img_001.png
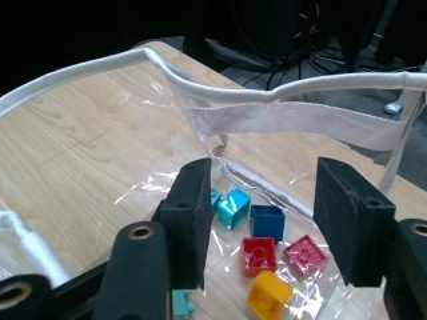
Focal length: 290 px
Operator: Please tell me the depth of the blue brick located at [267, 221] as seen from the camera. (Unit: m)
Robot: 0.290 meters
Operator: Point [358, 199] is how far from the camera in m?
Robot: 0.071 meters
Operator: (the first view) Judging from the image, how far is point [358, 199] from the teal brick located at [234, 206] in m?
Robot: 0.236 meters
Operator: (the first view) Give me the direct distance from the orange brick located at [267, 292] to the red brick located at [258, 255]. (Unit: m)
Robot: 0.046 meters
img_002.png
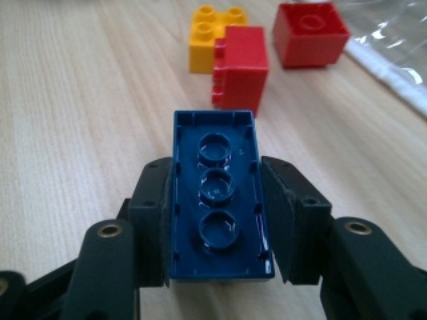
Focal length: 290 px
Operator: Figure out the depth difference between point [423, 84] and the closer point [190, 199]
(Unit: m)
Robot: 0.084 meters
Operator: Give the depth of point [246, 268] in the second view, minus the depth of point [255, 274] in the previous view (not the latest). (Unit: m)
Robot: -0.194 meters
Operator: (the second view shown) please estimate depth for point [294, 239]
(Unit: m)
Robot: 0.071 meters
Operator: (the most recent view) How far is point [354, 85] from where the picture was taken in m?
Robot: 0.168 meters
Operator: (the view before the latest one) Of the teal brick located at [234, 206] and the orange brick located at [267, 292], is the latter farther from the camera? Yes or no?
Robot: no
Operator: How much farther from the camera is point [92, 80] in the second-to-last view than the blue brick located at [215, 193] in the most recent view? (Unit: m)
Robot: 0.395 meters
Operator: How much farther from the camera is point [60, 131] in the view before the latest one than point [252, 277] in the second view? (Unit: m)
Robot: 0.335 meters
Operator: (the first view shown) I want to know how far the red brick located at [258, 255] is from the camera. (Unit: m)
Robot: 0.282 meters
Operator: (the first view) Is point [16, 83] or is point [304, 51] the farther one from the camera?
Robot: point [304, 51]
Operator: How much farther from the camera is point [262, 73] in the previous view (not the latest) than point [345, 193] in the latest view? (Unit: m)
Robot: 1.464 meters
